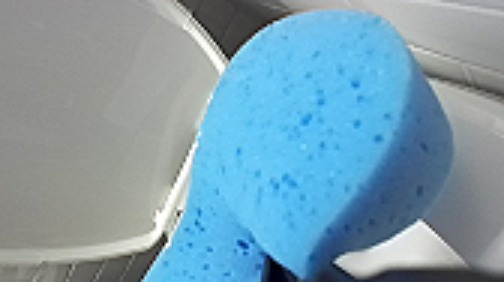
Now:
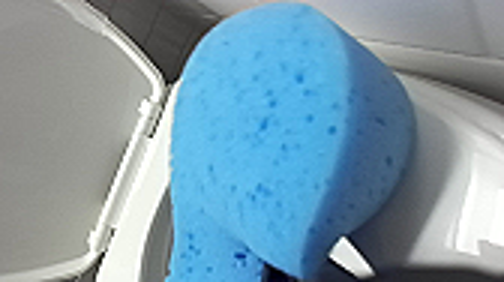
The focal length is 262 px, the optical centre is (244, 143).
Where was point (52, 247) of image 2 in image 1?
[124, 223]
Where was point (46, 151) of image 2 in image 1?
[123, 138]
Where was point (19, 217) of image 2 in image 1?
[98, 196]
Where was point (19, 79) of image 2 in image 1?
[104, 70]
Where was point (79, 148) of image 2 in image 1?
[152, 136]
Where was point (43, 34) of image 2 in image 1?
[128, 27]
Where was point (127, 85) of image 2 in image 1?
[199, 77]
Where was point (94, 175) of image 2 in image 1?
[163, 161]
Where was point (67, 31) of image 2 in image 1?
[150, 24]
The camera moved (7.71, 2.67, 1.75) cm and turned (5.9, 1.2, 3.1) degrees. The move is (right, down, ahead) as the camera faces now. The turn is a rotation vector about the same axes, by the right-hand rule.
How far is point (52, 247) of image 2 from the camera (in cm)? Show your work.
Match in image 1: (124, 223)
Lens distortion: small
Without the rotation = (124, 223) rotated by (-5.9, -1.2, -3.1) degrees = (118, 262)
Shift in x = 118 - 52 = 66 px
Pixels from centre = 118 - 244 = -126 px
Depth = (focal length * move right - pixels from centre * move ahead) / shift = (262 * 7.71 - (-126) * 1.75) / 66 = (2020.02 - (-220.5)) / 66 = 2240.52 / 66 = 33.9 cm
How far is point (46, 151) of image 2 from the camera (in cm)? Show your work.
Match in image 1: (123, 138)
Lens distortion: small
Without the rotation = (123, 138) rotated by (-5.9, -1.2, -3.1) degrees = (116, 172)
Shift in x = 116 - 46 = 70 px
Pixels from centre = 116 - 244 = -128 px
Depth = (focal length * move right - pixels from centre * move ahead) / shift = (262 * 7.71 - (-128) * 1.75) / 70 = (2020.02 - (-224)) / 70 = 2244.02 / 70 = 32.1 cm
